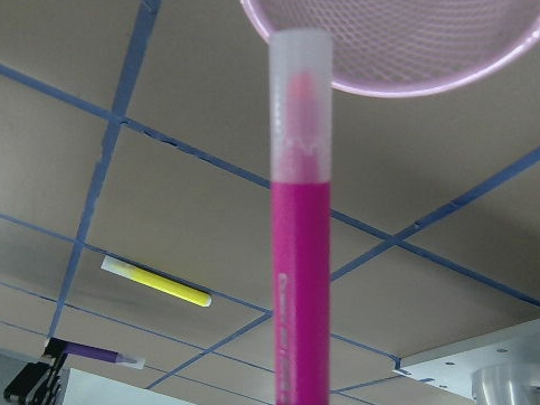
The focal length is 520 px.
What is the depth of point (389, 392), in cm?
83.5
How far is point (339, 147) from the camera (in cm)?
34.4
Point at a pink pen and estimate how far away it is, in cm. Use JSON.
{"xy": [300, 52], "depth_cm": 12.1}
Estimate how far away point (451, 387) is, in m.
0.702
